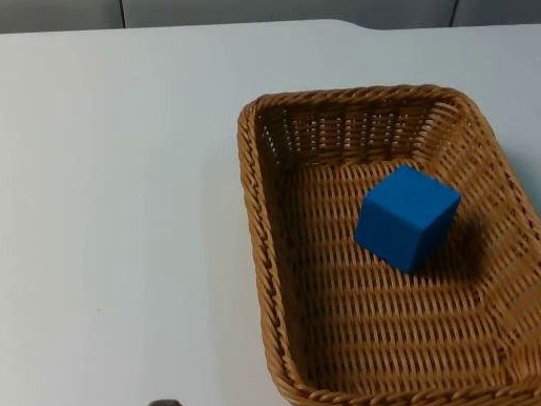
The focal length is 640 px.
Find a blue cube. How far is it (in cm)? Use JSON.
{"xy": [407, 218], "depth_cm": 45.5}
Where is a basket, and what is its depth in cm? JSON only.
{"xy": [256, 237], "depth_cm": 44.9}
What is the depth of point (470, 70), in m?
0.680
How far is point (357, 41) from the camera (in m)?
0.725
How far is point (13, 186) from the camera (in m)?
0.587
